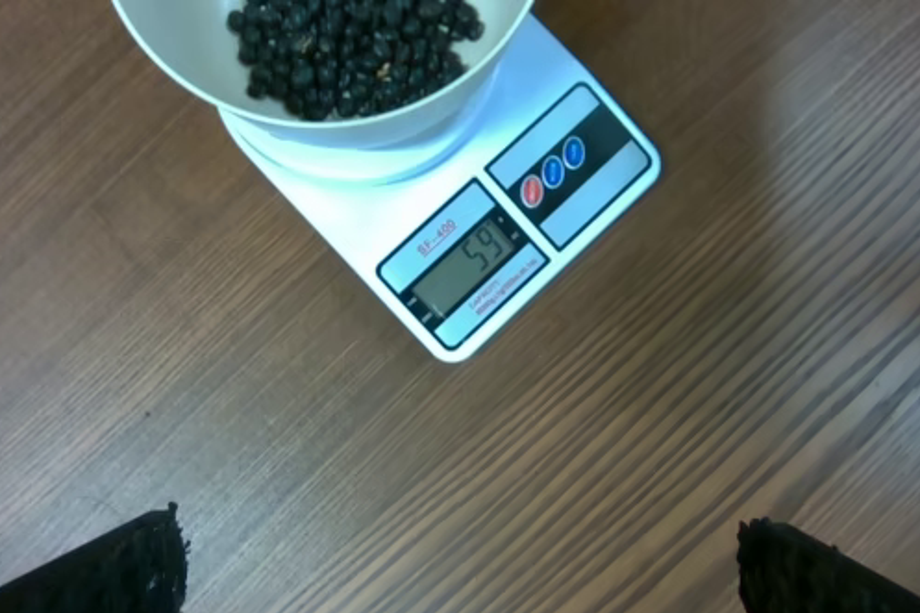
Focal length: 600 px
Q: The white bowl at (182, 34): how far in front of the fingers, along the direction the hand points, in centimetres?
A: 20.3 centimetres
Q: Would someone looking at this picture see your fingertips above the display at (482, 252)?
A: No
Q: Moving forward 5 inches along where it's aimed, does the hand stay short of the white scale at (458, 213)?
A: Yes
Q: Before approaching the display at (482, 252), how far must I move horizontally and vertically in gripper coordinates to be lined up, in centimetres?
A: 0.2 centimetres right and 2.1 centimetres down
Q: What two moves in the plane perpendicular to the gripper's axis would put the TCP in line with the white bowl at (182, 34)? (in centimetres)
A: 12.2 centimetres left and 7.6 centimetres up
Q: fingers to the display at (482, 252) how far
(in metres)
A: 0.212 metres
